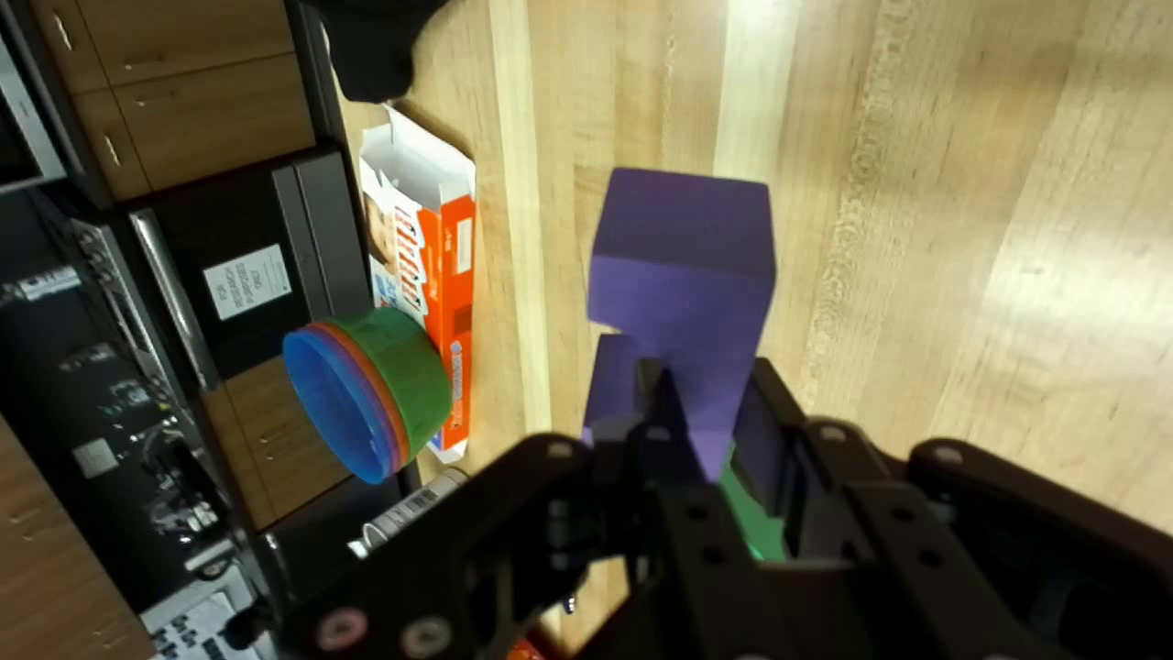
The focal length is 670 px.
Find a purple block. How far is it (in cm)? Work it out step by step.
Position in the image: (684, 247)
Endpoints: (587, 302), (761, 337)
Size in the image = sqrt((761 - 587)^2 + (337 - 302)^2) = 177 px
Real size: about 4.0 cm
Depth = focal length * real size / size in the image = 670 * 4.0 / 177 = 15.1 cm
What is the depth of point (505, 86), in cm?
33.9
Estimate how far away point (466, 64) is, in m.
0.35
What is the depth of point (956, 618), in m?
0.07
